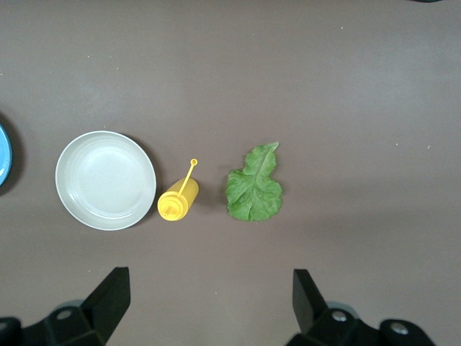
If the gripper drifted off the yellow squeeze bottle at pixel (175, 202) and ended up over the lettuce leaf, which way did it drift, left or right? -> right
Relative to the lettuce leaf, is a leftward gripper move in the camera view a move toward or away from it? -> away from
